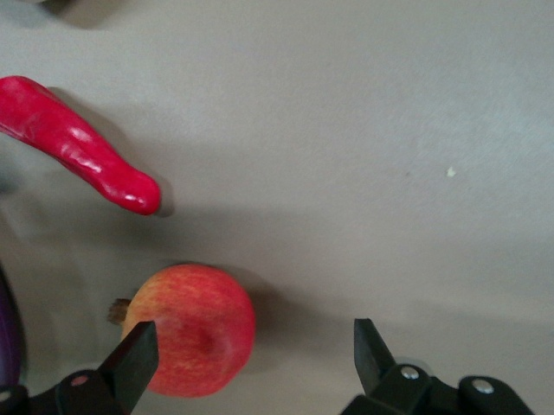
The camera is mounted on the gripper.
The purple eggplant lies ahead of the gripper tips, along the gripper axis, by 7.9cm.
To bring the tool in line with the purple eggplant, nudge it left.
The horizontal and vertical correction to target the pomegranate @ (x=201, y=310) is 3.1cm left and 0.3cm up.
